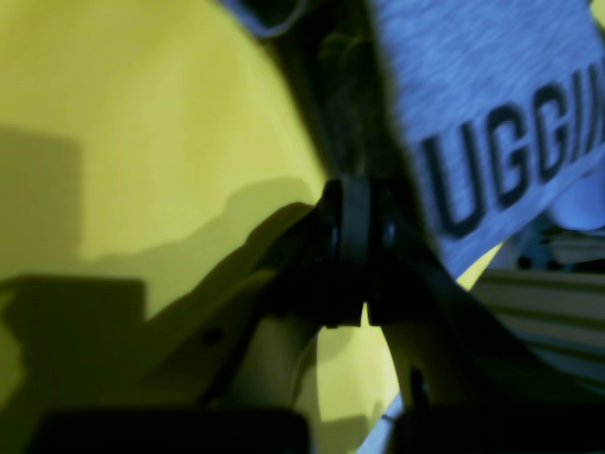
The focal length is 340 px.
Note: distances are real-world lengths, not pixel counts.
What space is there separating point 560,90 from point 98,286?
0.205 metres

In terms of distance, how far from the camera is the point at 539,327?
0.731ft

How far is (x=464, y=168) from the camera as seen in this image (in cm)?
12.8

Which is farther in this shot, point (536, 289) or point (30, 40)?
point (536, 289)

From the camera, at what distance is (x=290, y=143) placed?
136 millimetres

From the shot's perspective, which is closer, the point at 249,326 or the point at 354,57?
the point at 249,326

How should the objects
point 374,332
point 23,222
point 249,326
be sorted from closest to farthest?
point 249,326
point 23,222
point 374,332

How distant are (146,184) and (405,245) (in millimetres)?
81

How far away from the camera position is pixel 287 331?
8.2 centimetres

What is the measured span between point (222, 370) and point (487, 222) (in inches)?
4.85

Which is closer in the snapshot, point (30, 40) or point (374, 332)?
point (30, 40)

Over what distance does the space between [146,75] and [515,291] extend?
0.278 m

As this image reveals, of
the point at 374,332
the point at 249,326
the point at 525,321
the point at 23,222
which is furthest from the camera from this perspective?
the point at 525,321

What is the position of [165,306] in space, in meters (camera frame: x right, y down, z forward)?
(-0.042, 0.025, 0.113)

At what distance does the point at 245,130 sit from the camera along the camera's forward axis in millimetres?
128

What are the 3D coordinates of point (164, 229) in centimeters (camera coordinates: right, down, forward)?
(-4.3, 0.1, 11.4)

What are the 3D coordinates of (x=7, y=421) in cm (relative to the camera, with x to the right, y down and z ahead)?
(-7.6, 5.1, 9.8)

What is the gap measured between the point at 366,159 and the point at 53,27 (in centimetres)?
10.2

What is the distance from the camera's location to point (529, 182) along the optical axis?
14.5 cm

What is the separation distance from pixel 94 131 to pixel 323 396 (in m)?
0.119

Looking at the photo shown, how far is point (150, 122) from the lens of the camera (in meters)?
0.114

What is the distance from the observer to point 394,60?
114mm

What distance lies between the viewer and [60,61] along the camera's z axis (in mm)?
105
